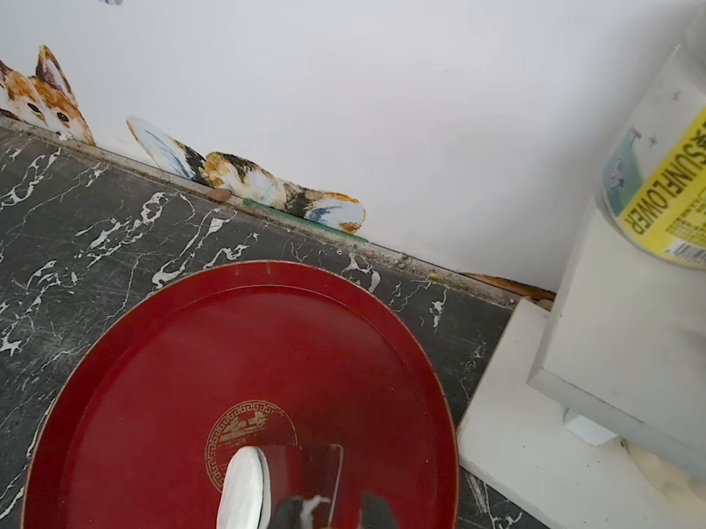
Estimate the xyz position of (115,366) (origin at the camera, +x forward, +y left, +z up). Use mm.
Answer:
(338, 206, -83)

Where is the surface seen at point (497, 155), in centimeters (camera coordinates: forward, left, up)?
(33.0, -11.2, 7.9)

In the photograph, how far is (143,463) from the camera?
0.975 feet

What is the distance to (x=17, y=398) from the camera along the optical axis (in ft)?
1.061

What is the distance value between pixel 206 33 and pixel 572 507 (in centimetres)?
44.7

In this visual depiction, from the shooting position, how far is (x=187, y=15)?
0.348m

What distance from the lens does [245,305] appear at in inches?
14.98

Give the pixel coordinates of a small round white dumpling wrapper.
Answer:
(240, 501)

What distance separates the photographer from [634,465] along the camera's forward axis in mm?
297

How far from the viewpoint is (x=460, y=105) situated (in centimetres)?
31.5

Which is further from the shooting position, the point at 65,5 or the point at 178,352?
the point at 65,5

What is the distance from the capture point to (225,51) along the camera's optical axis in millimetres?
358

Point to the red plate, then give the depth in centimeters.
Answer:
(146, 422), 31.5 centimeters

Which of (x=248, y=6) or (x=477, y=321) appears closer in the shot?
(x=248, y=6)

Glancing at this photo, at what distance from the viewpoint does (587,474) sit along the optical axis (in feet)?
0.964

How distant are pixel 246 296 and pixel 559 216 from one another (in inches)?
11.11

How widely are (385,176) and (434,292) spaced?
0.369 ft

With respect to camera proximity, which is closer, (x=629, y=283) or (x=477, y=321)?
(x=629, y=283)

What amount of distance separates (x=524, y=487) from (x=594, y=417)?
14.0cm

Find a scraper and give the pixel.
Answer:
(316,468)
